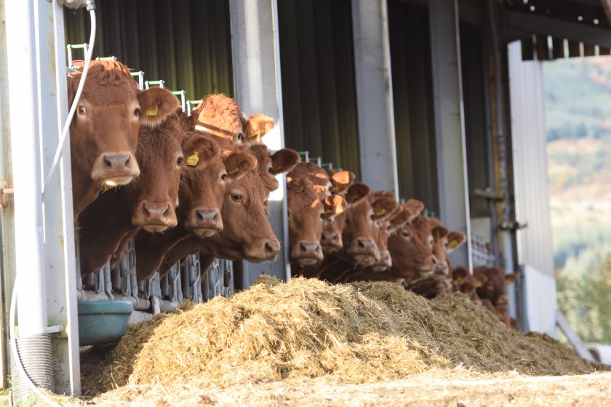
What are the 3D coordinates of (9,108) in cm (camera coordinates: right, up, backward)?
(-171, 55, -1163)

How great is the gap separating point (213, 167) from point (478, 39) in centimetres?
3678

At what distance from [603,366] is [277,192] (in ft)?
29.2

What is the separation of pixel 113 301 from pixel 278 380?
166 cm

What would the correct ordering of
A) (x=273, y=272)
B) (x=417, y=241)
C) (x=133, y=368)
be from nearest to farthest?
(x=133, y=368) < (x=273, y=272) < (x=417, y=241)

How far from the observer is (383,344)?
12.5 m

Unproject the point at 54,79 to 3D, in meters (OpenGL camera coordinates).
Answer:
(-1.48, 0.73, -11.85)

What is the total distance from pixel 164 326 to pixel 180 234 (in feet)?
15.1

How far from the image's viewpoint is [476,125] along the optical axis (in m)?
53.1

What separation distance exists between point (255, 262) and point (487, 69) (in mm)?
33870

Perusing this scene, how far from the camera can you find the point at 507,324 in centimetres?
3896

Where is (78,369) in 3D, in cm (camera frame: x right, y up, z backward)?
(-126, -93, -1123)

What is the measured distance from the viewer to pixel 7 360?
11227 millimetres

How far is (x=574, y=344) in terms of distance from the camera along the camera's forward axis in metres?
53.9

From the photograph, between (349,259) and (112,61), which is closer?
(112,61)

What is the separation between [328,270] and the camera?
1021 inches

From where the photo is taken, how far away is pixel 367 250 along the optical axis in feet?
83.1

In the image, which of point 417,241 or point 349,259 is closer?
point 349,259

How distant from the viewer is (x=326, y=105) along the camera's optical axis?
4225 centimetres

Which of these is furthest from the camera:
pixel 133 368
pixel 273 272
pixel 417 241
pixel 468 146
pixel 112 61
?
pixel 468 146

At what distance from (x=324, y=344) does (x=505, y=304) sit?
29286 millimetres

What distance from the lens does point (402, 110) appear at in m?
48.1

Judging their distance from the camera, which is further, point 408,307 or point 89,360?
point 408,307
